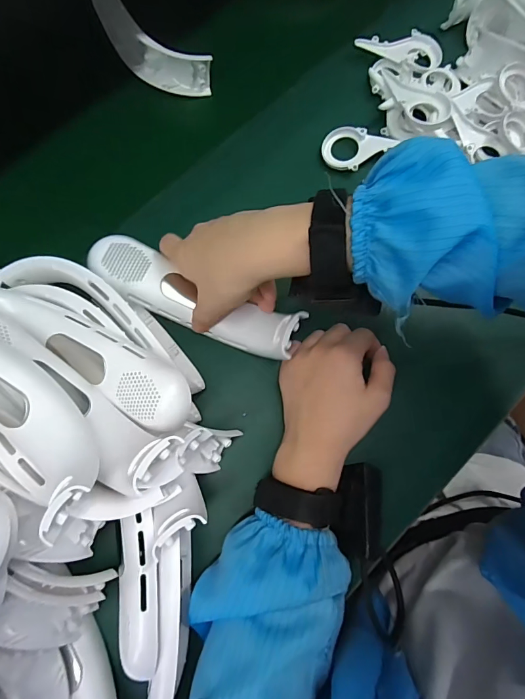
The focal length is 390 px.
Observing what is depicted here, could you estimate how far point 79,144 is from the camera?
0.487 m

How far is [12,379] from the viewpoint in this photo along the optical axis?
0.839 ft

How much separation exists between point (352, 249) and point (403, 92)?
0.282m

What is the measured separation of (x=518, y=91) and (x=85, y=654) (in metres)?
0.645

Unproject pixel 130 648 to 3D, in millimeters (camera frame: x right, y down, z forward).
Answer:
(-92, 209, 273)

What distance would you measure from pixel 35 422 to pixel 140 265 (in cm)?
15.8

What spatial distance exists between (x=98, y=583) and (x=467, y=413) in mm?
344

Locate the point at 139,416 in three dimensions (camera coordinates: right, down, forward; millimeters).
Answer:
(-91, 50, 288)

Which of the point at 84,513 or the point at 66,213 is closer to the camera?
the point at 84,513

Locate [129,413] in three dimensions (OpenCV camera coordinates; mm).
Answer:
(-99, 48, 291)

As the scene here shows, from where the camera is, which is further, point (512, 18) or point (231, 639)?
point (512, 18)

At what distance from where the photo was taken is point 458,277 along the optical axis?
0.711ft

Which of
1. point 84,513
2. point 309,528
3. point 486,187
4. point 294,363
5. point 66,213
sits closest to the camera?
point 486,187

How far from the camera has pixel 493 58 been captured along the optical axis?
39.9 cm

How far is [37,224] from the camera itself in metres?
0.477

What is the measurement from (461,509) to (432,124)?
0.391 meters

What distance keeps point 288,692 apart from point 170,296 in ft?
0.992

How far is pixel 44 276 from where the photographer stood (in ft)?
1.113

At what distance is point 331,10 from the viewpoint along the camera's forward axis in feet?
1.642

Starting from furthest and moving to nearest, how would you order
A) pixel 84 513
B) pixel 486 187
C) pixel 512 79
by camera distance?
pixel 512 79
pixel 84 513
pixel 486 187

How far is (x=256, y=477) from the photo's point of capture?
34.3cm

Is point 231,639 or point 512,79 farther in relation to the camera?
point 512,79

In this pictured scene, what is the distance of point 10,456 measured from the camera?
269 millimetres
